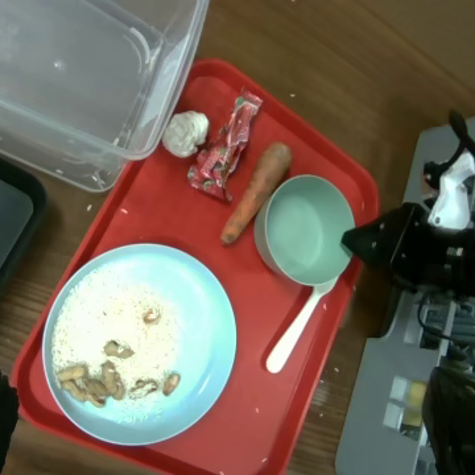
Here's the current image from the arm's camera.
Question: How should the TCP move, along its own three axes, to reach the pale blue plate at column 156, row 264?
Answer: 6.3 cm left, then 13.5 cm down, then 29.5 cm forward

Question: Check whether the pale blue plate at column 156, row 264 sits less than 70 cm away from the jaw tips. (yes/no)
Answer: yes

